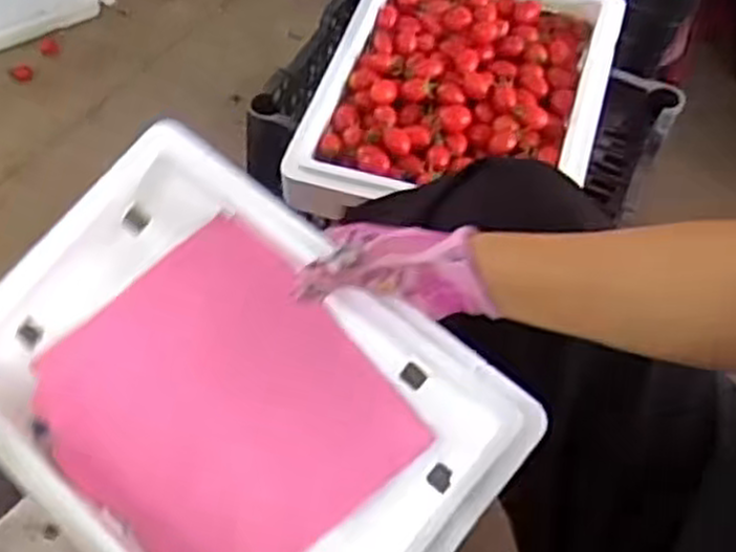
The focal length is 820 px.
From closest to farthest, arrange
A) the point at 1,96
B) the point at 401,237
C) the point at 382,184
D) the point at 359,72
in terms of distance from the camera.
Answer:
the point at 401,237 → the point at 382,184 → the point at 359,72 → the point at 1,96

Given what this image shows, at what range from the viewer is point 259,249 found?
2.037ft

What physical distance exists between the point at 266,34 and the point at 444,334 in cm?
78.0

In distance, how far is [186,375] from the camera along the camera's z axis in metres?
0.624

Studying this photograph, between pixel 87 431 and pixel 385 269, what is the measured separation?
25.3 cm

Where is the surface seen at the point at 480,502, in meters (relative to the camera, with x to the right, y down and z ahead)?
(0.064, 0.137, 0.542)

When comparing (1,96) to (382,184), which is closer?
(382,184)

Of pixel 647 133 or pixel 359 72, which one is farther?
pixel 647 133

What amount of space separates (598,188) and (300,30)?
538mm

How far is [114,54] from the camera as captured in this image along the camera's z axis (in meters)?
1.144

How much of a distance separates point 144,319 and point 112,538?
0.159 meters

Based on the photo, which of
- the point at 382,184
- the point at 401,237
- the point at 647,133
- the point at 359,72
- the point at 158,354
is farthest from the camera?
the point at 647,133

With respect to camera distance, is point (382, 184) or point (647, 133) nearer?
point (382, 184)

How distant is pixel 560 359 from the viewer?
0.550 m

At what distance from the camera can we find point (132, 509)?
1.955ft

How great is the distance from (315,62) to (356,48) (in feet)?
0.310

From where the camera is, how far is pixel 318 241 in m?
0.582

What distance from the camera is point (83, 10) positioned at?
116.1cm

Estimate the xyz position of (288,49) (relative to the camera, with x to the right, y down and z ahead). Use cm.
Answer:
(-11.8, -33.9, 119.9)

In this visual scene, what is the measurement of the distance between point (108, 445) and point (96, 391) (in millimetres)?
41

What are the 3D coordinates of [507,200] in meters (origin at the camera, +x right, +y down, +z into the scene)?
(0.099, -0.058, 0.634)

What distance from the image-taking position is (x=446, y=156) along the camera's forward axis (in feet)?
2.599

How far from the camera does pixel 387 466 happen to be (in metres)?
0.663
